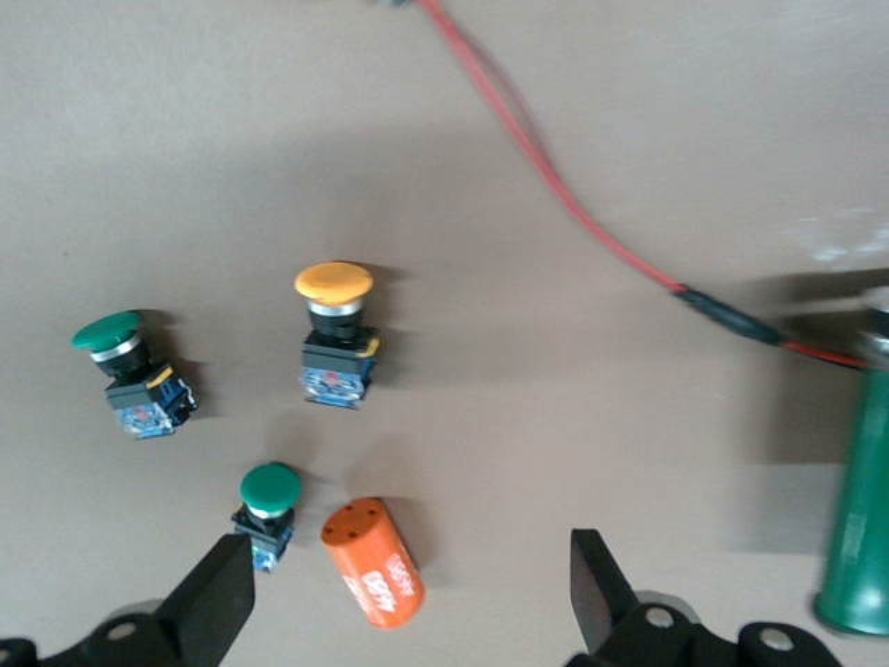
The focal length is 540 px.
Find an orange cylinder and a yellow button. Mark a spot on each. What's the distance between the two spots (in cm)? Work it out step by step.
Orange cylinder: at (372, 562), depth ≈ 35.3 cm
Yellow button: at (338, 338), depth ≈ 29.3 cm
Difference in the image plane ≈ 14.7 cm
Depth difference = 35.3 - 29.3 = 6.0 cm
Straight-line distance = √(difference in the image plane² + depth difference²) = √(14.7² + 6.0²) = 15.9 cm
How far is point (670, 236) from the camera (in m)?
0.266
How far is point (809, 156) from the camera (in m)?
0.240
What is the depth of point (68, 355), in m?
0.367
